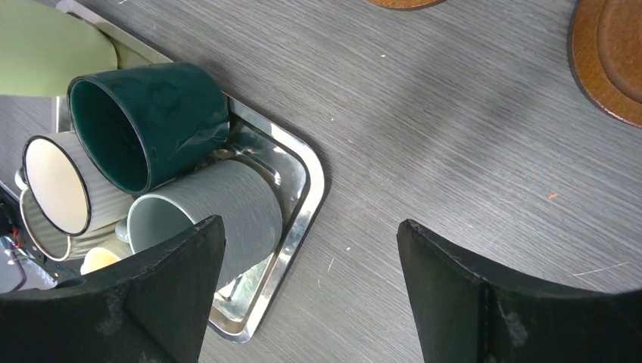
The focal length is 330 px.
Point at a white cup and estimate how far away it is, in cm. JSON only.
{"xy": [81, 202], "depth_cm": 25.9}
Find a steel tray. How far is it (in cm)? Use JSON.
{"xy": [261, 144], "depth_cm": 28.1}
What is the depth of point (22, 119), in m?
0.448
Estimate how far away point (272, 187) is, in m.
0.290
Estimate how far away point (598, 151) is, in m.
0.183
